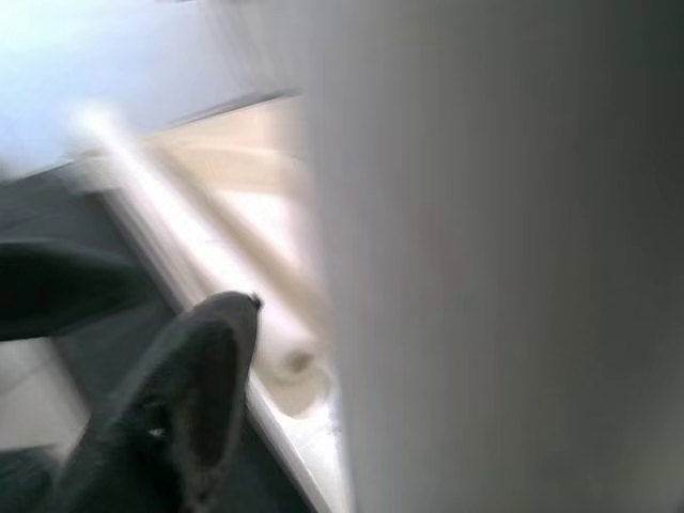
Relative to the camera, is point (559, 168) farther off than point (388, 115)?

No

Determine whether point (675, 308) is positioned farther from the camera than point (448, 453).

No

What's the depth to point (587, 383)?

7.7 cm

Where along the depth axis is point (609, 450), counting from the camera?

7.8 cm

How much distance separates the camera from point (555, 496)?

8.3 cm

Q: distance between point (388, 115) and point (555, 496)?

10.0 cm

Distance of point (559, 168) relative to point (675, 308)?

3.0 cm

